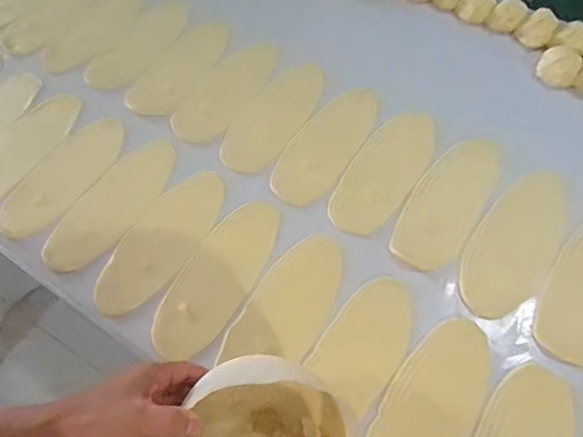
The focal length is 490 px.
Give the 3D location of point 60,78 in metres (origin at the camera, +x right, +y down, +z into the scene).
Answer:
(-0.381, -0.231, 0.774)

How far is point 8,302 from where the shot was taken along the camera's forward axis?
153.4 centimetres

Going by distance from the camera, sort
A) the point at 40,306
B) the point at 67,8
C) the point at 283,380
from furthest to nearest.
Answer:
the point at 40,306 → the point at 67,8 → the point at 283,380

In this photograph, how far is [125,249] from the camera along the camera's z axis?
0.642m

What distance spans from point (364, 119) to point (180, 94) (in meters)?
0.292

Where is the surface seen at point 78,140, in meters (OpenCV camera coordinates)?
(-0.323, -0.118, 0.716)

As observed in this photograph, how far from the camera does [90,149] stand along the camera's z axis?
0.712 meters

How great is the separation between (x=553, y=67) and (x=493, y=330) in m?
0.418

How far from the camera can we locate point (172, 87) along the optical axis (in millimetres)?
770

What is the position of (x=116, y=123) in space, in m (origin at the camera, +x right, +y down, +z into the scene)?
(-0.268, -0.145, 0.728)

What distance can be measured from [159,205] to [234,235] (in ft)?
0.382

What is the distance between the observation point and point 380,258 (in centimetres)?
64.8

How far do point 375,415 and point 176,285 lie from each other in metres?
0.278

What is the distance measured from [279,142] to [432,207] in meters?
0.230

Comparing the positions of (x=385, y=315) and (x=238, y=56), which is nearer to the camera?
(x=385, y=315)

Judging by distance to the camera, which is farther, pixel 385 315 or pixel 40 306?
pixel 40 306

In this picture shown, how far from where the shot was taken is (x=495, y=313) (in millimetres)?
626

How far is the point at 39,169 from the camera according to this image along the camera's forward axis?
698 millimetres

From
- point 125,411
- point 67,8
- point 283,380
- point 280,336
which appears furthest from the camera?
point 67,8

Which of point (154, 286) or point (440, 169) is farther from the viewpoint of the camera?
point (440, 169)

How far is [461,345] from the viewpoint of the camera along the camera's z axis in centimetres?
61.4

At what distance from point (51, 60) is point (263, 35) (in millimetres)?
361

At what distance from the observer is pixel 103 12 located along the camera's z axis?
2.749ft
